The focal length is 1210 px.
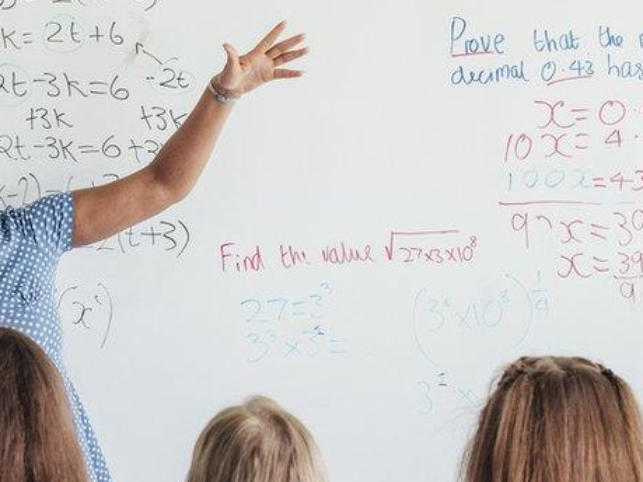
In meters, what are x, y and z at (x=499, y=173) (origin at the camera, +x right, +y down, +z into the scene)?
(0.37, -0.14, 2.57)

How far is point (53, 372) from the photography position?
1.50 metres

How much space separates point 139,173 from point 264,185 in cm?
32

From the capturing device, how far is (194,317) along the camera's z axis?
8.06 feet

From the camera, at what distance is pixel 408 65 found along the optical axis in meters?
2.54

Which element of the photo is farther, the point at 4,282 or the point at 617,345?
the point at 617,345

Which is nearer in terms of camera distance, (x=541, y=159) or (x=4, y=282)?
(x=4, y=282)

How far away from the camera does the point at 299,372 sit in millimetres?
2489

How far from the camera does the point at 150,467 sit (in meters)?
2.45

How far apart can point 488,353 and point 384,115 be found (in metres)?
0.54

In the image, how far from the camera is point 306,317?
8.17 ft

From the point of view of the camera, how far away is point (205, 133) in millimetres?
2222

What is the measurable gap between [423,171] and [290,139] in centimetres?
28

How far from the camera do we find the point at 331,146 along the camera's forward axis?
2.51 metres

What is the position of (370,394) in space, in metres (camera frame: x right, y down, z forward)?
(0.10, 0.32, 2.52)

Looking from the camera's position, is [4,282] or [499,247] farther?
[499,247]

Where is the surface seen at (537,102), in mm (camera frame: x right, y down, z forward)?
(446, -287, 2590)

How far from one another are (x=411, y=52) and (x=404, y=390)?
27.4 inches

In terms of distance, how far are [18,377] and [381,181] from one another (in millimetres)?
1211

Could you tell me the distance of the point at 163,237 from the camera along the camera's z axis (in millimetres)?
2454

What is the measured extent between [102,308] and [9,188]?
31 centimetres
